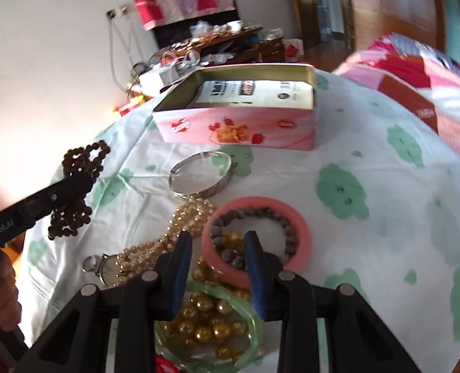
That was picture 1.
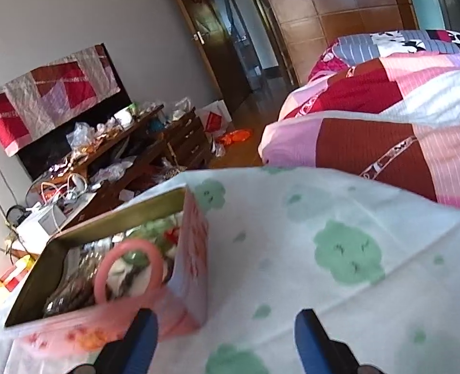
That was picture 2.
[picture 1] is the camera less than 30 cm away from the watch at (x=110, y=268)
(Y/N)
Y

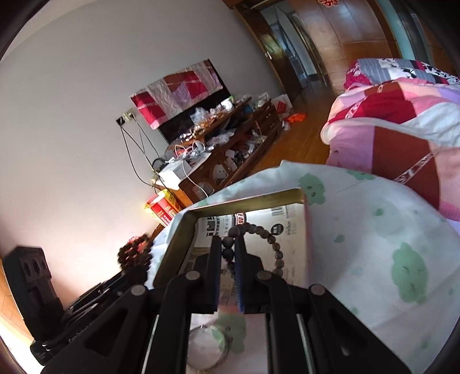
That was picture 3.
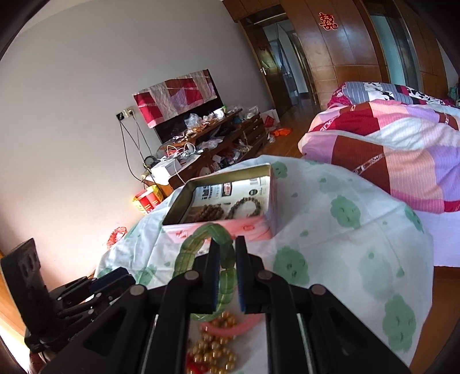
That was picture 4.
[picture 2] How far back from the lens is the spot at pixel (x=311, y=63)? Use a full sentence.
The spot at pixel (x=311, y=63) sits 272.9 cm from the camera.

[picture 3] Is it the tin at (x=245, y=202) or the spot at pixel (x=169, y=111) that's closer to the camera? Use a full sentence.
In the depth comparison of the tin at (x=245, y=202) and the spot at pixel (x=169, y=111), the closer one is the tin at (x=245, y=202).

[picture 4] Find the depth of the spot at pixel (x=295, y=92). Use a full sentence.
The range from the camera to the spot at pixel (x=295, y=92) is 346.0 cm.

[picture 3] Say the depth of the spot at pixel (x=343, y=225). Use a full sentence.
The estimated depth of the spot at pixel (x=343, y=225) from the camera is 17.7 cm.

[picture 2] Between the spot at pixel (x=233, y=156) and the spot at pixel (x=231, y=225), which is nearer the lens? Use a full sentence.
Between the spot at pixel (x=231, y=225) and the spot at pixel (x=233, y=156), the one that comes first in depth is the spot at pixel (x=231, y=225).

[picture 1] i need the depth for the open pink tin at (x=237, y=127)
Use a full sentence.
Relative to the camera, the open pink tin at (x=237, y=127) sits at a depth of 21.0 cm.

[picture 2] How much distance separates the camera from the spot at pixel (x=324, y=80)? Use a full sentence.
The spot at pixel (x=324, y=80) appears at a camera distance of 83.7 cm.

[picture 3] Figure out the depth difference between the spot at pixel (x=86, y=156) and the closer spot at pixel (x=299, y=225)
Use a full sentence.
The spot at pixel (x=86, y=156) is farther from the camera than the spot at pixel (x=299, y=225) by 84.6 cm.

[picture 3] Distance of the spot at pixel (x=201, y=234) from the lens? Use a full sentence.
The distance between the lens and the spot at pixel (x=201, y=234) is 29.9 cm.

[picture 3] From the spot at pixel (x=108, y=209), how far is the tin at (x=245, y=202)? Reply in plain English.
Straight-line distance, the spot at pixel (x=108, y=209) to the tin at (x=245, y=202): 139.9 cm.

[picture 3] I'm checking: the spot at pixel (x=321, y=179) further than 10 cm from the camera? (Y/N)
Y

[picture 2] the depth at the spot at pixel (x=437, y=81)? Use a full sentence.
Relative to the camera, the spot at pixel (x=437, y=81) sits at a depth of 47.8 cm.

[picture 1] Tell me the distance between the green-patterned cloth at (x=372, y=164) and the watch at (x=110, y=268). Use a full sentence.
The direct distance between the green-patterned cloth at (x=372, y=164) and the watch at (x=110, y=268) works out to 25.3 cm.

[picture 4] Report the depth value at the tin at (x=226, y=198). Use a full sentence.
The estimated depth of the tin at (x=226, y=198) from the camera is 37.5 cm.

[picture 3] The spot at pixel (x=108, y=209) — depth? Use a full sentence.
Relative to the camera, the spot at pixel (x=108, y=209) sits at a depth of 123.5 cm.

